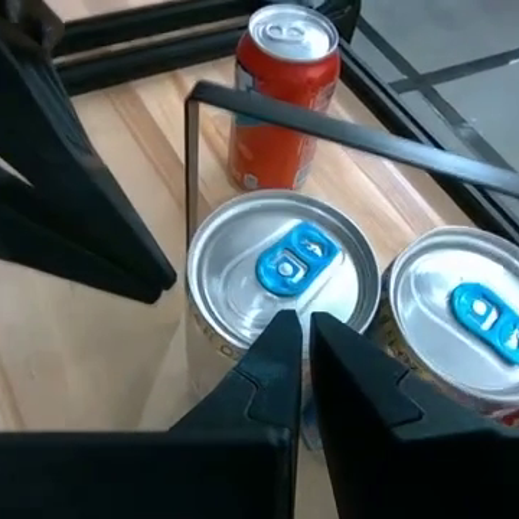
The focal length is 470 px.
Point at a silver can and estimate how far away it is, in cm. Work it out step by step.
Pixel: (280, 251)
Edges: (188, 294), (376, 294)
Size in pixels = 376 - 188 = 188 px
Real size ~ 5.0 cm
Depth = focal length * real size / size in pixels = 470 * 5.0 / 188 = 12.5 cm
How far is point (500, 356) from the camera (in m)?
0.121
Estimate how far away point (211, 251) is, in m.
0.125
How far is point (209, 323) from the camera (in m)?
0.114
